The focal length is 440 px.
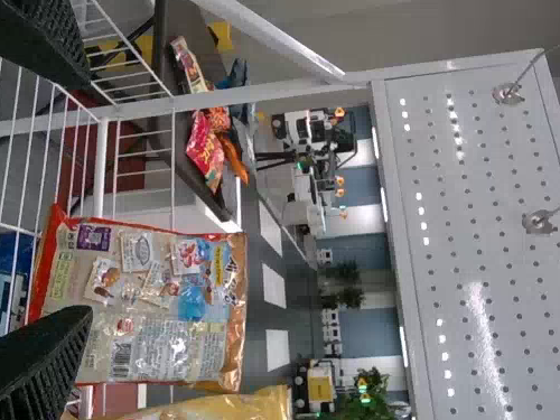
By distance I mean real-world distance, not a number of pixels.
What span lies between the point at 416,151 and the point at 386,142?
3.3 cm

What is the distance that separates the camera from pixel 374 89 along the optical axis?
1.681ft

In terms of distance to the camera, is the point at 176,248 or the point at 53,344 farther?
the point at 176,248

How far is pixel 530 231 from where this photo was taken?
0.443 meters

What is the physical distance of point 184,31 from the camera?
1.488 m

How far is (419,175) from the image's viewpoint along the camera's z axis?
0.477 metres

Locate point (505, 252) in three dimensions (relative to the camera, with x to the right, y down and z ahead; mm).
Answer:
(222, 42, 441)

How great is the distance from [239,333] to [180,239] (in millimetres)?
116

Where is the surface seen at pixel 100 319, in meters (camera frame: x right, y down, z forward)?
(-0.165, 0.101, 0.402)

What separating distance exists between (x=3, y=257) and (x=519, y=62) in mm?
602

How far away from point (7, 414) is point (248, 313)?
5.238m

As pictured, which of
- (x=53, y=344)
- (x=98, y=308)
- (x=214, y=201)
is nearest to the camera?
(x=53, y=344)

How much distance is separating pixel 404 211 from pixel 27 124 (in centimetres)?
49.6

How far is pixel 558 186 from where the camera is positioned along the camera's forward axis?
1.477ft

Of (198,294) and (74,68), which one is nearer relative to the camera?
(74,68)

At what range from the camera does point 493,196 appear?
0.458 metres

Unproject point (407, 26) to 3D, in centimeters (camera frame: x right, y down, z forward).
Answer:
(58.1, -84.4, 200.3)

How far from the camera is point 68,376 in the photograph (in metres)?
0.141

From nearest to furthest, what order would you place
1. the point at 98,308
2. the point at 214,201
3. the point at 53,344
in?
1. the point at 53,344
2. the point at 98,308
3. the point at 214,201

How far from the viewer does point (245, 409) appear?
432 millimetres

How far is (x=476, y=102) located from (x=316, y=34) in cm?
169.7

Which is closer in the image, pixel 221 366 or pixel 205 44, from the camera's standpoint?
pixel 221 366

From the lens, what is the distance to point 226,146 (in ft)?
5.371
